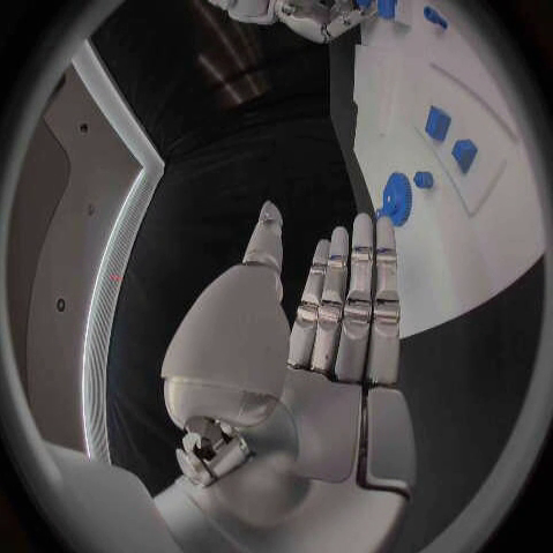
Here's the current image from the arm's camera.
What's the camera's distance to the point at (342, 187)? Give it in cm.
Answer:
68.0
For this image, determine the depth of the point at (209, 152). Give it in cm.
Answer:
113.5
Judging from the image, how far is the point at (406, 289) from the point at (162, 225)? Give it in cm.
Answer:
135.8
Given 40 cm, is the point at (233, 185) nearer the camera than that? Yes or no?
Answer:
no
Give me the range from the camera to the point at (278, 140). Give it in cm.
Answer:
93.8
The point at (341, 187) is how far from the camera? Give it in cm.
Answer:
68.2
